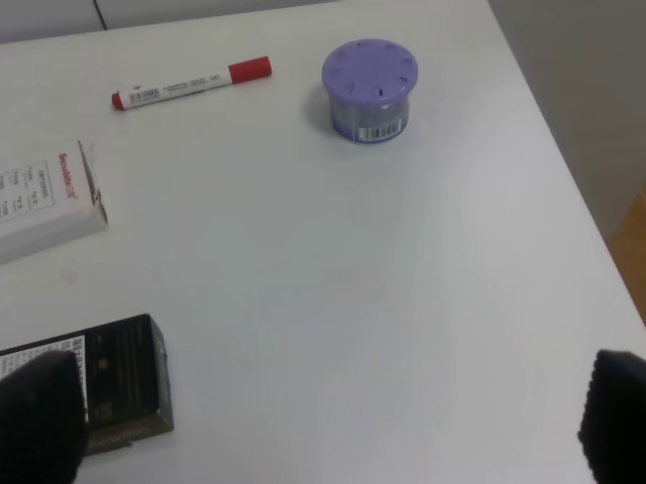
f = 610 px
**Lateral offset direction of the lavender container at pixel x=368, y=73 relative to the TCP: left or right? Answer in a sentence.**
Relative to the gripper, the lavender container is on the right.

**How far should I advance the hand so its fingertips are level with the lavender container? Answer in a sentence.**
Counting only the direction the gripper points, the lavender container is ahead of the jaw tips by 39.3 centimetres.

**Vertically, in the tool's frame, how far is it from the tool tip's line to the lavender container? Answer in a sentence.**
In the gripper's frame, the lavender container sits relative to its pointing line, up or down, at 1.0 centimetres up.

